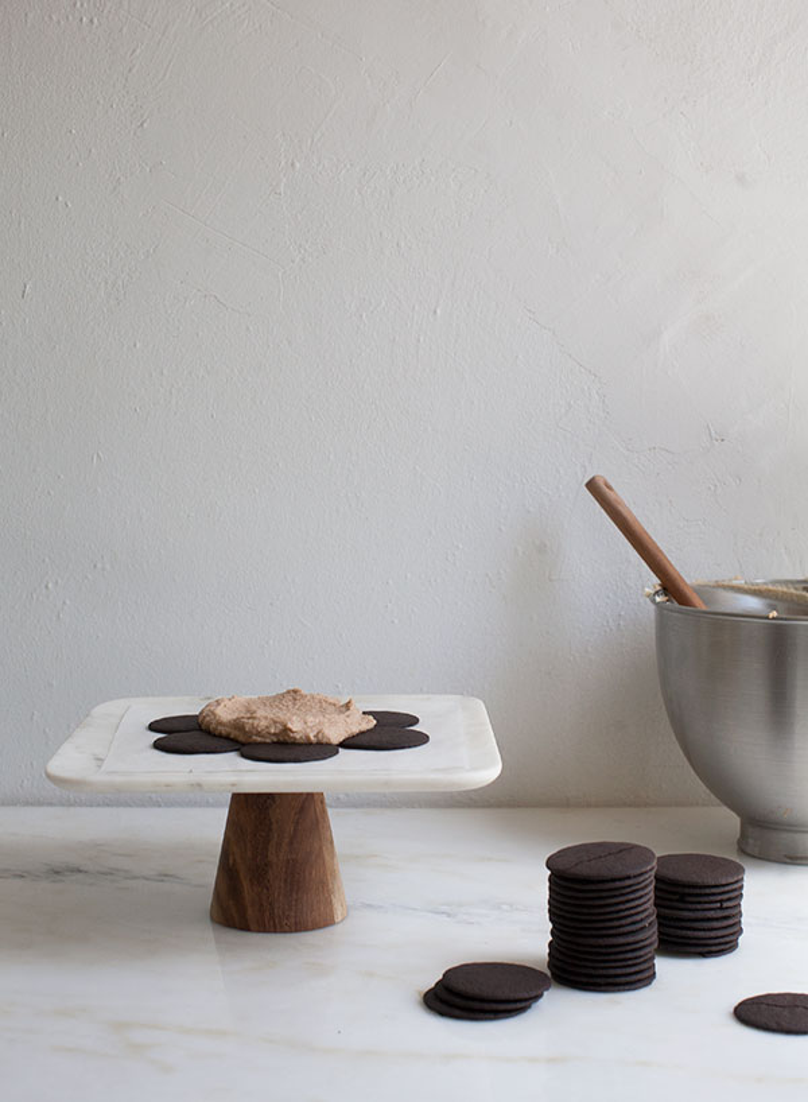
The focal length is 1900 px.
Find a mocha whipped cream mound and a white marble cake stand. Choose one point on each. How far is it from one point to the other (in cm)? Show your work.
Mocha whipped cream mound: pixel (284, 718), depth ≈ 115.9 cm
White marble cake stand: pixel (276, 796), depth ≈ 115.8 cm
Gap across the image ≈ 4.8 cm
Depth gap = 115.9 − 115.8 = 0.1 cm
Total distance = √(gap across the image² + depth gap²) = √(4.8² + 0.1²) = 4.8 cm
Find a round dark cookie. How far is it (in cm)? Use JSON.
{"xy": [496, 981], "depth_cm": 106.8}
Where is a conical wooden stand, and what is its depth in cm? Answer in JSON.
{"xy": [278, 865], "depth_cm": 116.1}
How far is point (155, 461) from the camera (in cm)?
141.8
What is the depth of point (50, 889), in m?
1.242
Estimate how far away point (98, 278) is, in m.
1.406
